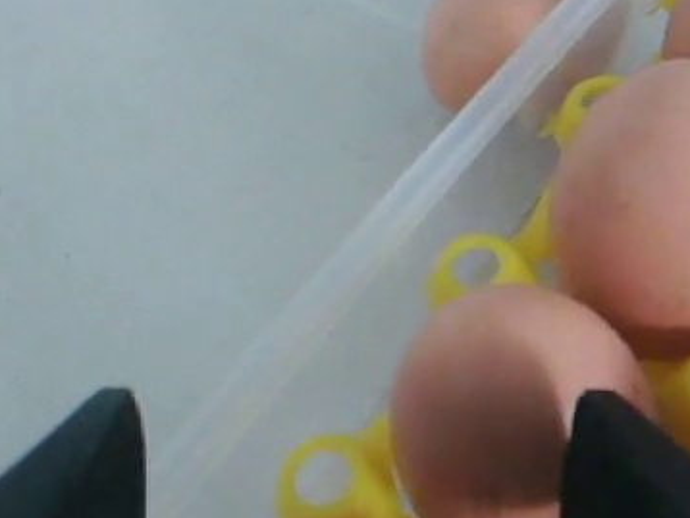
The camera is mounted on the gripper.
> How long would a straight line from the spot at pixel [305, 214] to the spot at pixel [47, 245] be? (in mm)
~70 mm
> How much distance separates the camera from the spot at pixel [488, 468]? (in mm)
~135 mm
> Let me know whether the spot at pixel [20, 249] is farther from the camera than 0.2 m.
yep
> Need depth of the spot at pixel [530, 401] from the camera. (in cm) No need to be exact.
~13 cm
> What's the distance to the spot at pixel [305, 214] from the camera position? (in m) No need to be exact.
~0.25 m
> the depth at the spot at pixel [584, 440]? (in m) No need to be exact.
~0.11 m
